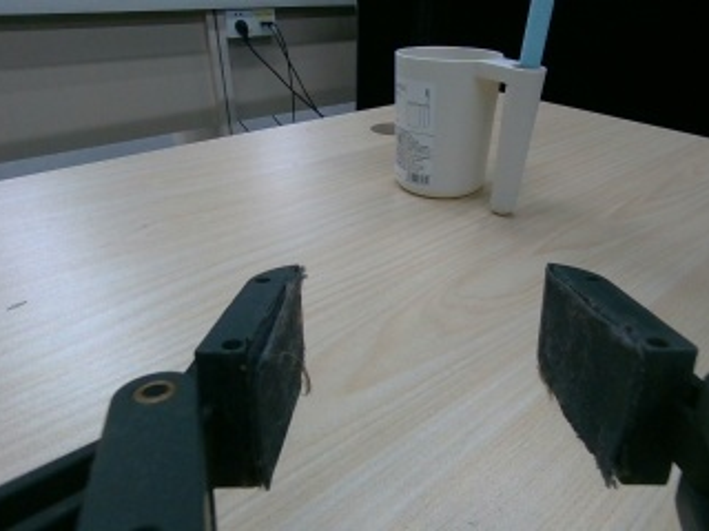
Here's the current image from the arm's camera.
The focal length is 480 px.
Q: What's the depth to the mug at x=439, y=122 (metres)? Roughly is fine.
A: 0.32 m.
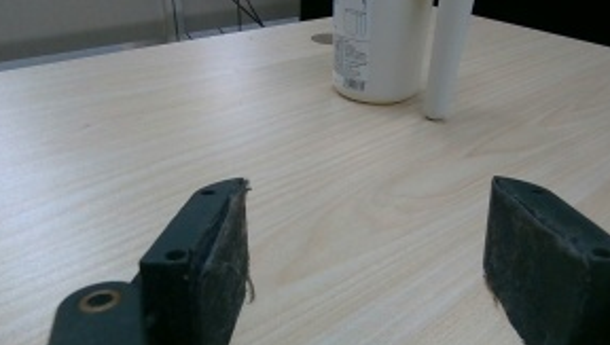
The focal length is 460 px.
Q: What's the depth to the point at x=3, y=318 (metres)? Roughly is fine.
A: 0.18 m.
